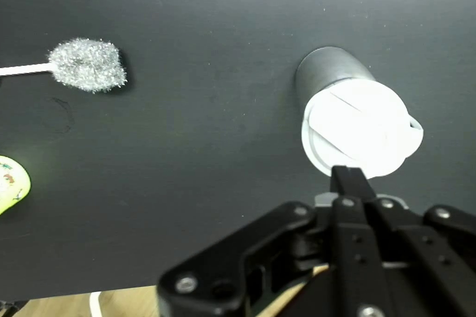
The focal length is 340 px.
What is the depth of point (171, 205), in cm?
58.1
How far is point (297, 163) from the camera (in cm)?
54.9
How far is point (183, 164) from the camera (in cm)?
55.1
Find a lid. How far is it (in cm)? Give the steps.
Location: (362, 133)
Endpoints: (313, 163), (400, 99)
Span in pixels = sqrt((400 - 313)^2 + (163 - 99)^2) = 108 px
True span ≈ 8.7 cm
Depth = focal length * true span / span in pixels = 340 * 8.7 / 108 = 27.4 cm
